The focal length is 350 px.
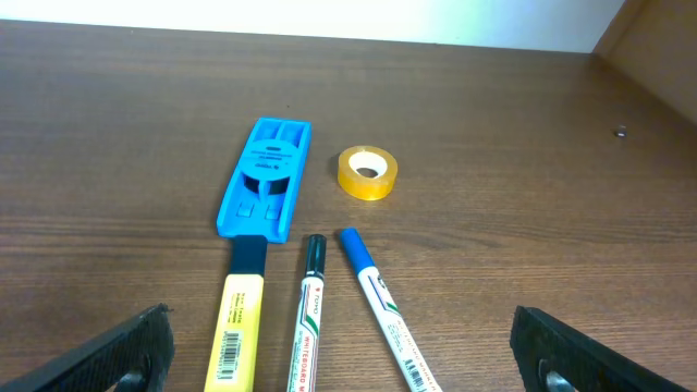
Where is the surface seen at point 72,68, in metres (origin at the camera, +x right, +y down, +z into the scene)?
(-0.337, -0.156, 0.432)

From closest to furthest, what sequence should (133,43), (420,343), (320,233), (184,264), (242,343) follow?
(242,343) → (420,343) → (184,264) → (320,233) → (133,43)

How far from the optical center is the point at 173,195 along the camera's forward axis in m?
0.30

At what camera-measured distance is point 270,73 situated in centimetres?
46.9

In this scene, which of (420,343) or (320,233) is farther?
(320,233)

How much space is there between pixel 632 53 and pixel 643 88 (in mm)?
72

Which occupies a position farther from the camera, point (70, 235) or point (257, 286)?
point (70, 235)

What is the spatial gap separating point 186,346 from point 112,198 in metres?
0.15

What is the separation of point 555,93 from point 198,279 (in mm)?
529

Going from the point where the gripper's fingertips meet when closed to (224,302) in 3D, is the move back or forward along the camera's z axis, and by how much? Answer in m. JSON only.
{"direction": "forward", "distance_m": 0.127}

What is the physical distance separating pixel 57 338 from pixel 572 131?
0.54 m

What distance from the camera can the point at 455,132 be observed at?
16.17 inches

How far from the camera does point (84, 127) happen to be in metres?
0.35

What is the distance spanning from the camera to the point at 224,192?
1.011 feet

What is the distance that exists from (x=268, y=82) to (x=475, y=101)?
0.892ft

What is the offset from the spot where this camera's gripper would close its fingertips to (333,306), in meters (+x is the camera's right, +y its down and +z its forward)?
(-0.008, 0.042, 0.148)

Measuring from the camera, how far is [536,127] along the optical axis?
43.6 centimetres

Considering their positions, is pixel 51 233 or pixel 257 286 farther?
pixel 51 233

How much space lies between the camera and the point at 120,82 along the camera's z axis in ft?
1.37

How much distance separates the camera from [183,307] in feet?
0.76

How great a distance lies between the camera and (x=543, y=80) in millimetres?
538

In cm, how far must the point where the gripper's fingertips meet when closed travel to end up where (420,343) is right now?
15.7

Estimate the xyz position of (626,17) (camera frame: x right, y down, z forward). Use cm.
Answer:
(46.8, -29.4, 58.2)

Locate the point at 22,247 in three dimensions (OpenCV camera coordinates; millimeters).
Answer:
(-232, 38, 251)

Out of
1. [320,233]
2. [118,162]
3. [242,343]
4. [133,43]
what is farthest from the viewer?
[133,43]

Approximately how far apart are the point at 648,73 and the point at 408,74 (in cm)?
38.9

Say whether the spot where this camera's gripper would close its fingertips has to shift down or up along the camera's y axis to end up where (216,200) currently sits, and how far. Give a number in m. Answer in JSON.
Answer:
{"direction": "up", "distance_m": 0.030}
